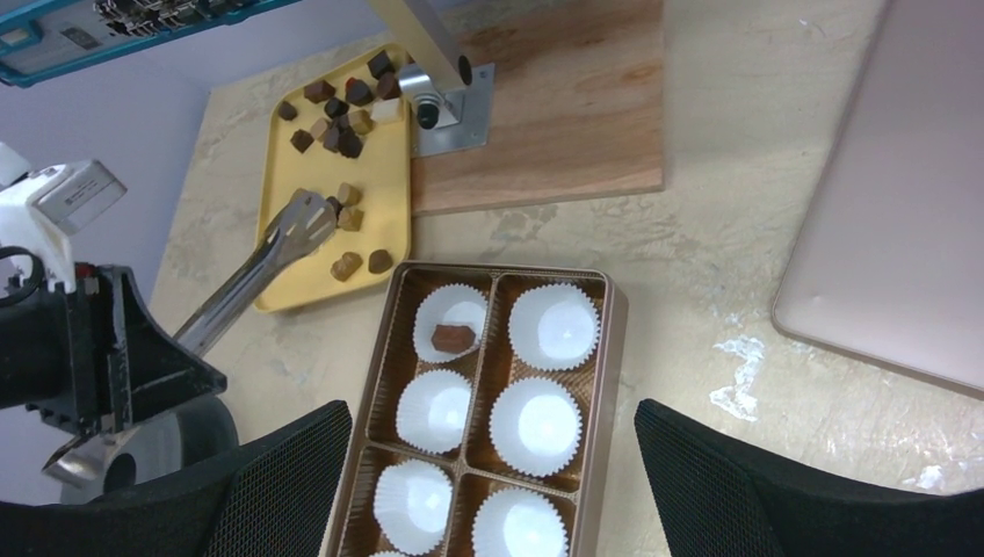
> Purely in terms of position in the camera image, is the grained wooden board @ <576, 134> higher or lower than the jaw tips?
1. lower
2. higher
2. higher
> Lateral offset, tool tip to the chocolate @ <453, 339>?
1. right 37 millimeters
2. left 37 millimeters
2. left 37 millimeters
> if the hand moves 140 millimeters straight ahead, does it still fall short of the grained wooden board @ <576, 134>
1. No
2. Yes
2. Yes
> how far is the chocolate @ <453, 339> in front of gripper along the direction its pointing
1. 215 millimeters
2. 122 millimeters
1. 215 millimeters
